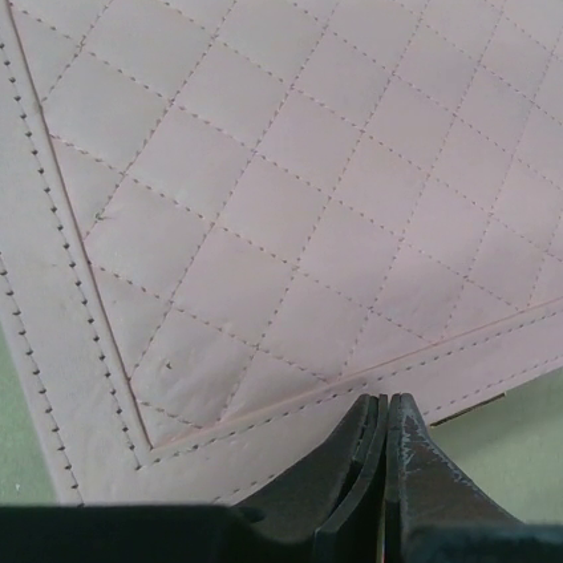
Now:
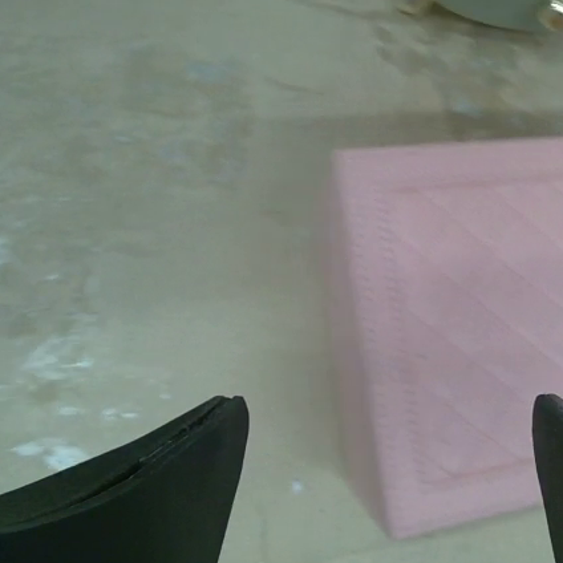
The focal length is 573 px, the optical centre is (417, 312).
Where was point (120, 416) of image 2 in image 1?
out of view
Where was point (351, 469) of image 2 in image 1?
hidden
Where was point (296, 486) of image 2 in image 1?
hidden
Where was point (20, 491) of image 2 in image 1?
on the gripper
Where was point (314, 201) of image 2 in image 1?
out of view
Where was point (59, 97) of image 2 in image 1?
out of view
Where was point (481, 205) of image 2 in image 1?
out of view
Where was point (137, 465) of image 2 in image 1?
on the gripper
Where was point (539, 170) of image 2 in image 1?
out of view
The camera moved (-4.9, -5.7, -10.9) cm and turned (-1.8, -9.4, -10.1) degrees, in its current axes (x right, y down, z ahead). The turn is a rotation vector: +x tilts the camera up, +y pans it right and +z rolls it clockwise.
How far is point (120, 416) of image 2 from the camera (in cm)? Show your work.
Same point in image 1: out of view, so can't triangulate
Estimated depth ≈ 31.1 cm
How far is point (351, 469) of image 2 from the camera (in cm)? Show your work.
Same point in image 1: hidden, so can't triangulate
Estimated depth ≈ 33.7 cm
